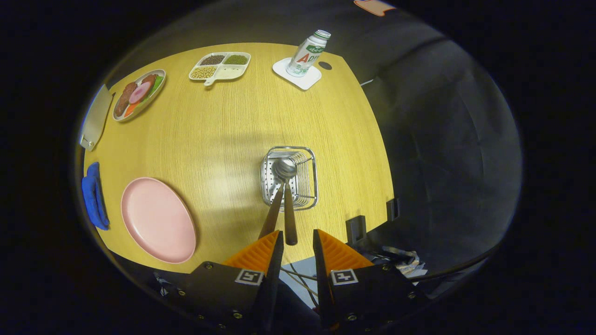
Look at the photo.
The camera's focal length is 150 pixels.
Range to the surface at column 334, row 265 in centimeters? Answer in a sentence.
The camera sees the surface at column 334, row 265 at a depth of 8.1 centimetres.
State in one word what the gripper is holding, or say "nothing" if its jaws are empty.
Nothing
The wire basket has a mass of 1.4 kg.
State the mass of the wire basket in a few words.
1.4 kg
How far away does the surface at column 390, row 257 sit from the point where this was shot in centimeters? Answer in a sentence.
The surface at column 390, row 257 sits 79.7 centimetres from the camera.
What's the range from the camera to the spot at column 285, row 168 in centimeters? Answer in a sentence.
Seen from the camera, the spot at column 285, row 168 lies at a depth of 28.5 centimetres.
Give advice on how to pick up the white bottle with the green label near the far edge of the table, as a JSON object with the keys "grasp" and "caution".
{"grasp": "close the jaws around the sides of the bottle's body", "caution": "keep it upright and squeeze gently, as it may contain liquid"}
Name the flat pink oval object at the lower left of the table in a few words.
A pink plate
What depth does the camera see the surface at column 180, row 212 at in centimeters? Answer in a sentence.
The scene depth at the surface at column 180, row 212 is 21.2 centimetres.
